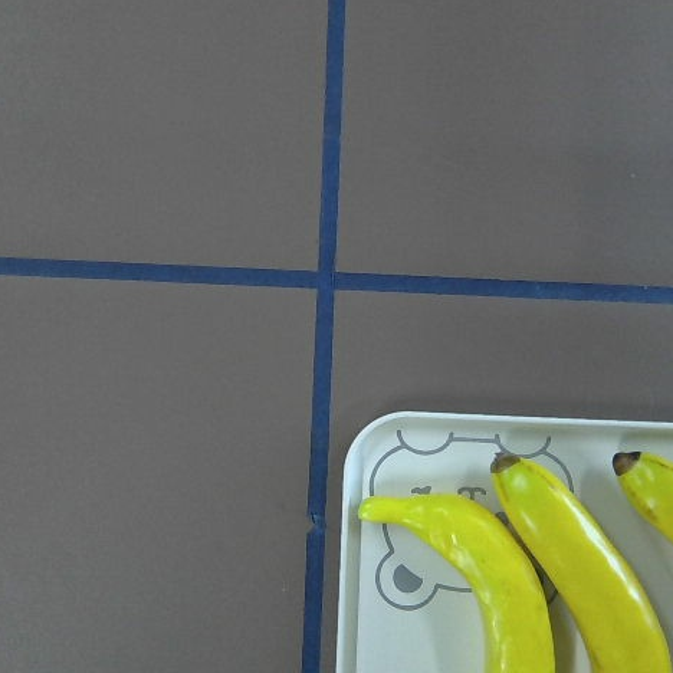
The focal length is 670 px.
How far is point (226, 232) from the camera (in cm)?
37.5
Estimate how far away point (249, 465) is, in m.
0.372
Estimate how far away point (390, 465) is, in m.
0.372
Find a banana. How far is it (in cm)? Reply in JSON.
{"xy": [596, 580], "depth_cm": 33.9}
